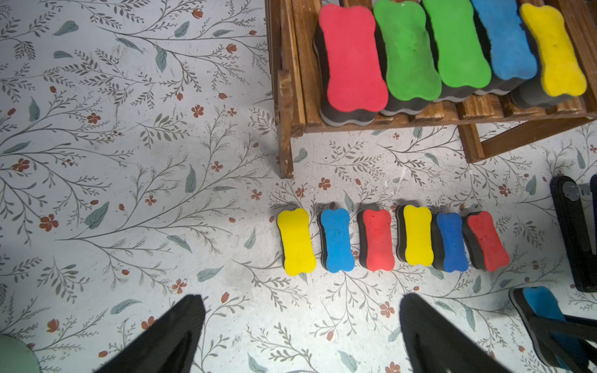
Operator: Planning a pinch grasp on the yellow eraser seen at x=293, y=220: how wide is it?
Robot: 3.3 cm.
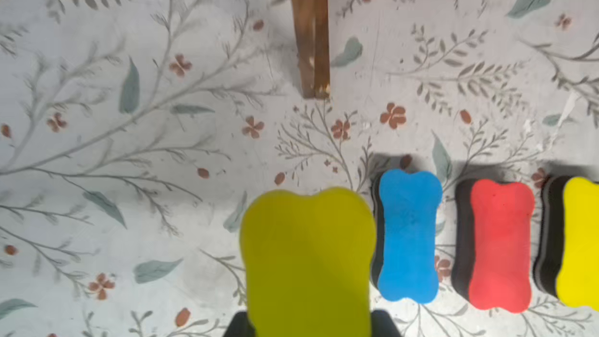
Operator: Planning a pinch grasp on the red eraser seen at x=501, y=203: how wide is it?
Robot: 3.2 cm.
